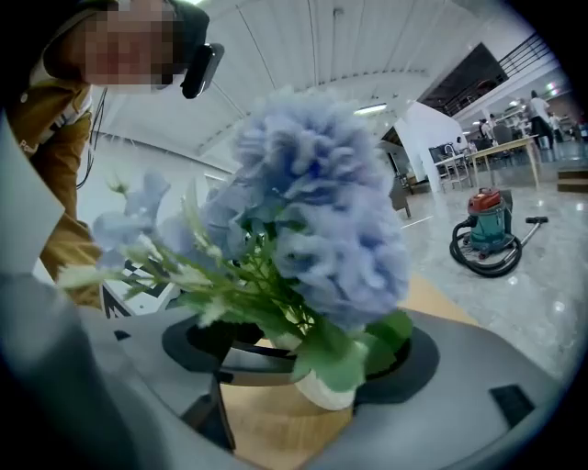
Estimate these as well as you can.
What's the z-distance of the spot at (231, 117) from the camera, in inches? It's 79.1 in away.
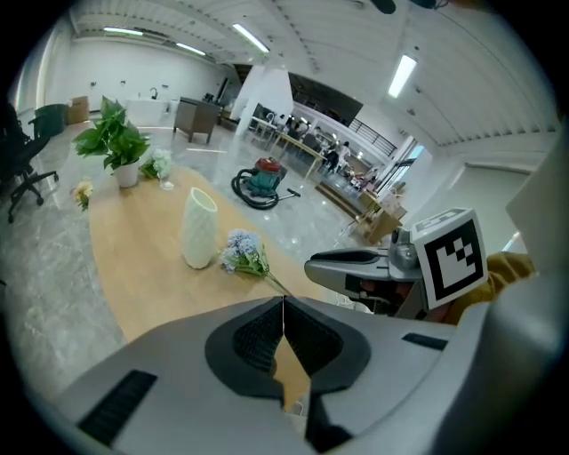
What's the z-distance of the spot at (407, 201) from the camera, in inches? It's 100.5 in away.
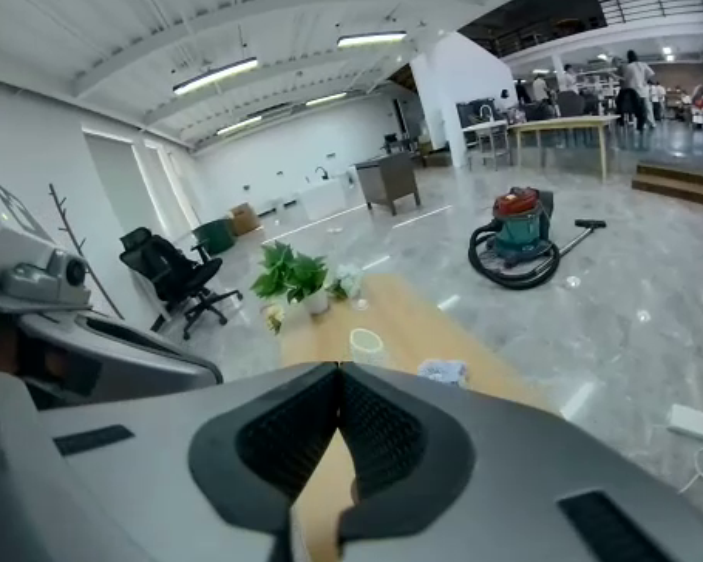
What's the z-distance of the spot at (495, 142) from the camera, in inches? It's 136.8 in away.
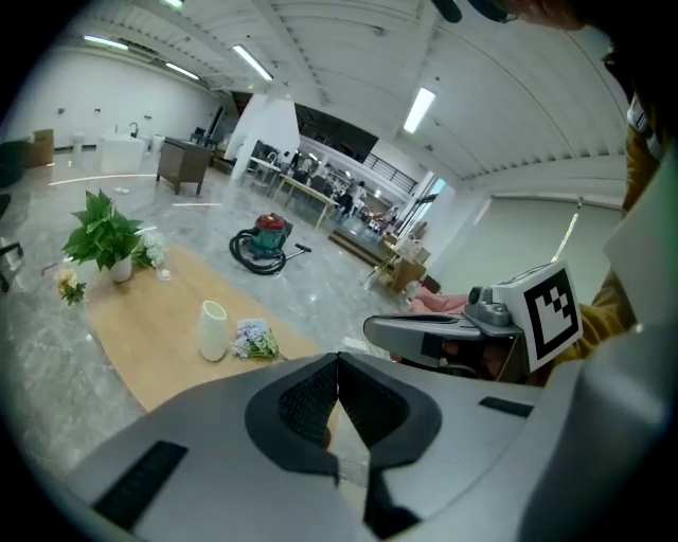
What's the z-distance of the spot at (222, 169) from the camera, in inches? It's 149.5 in away.
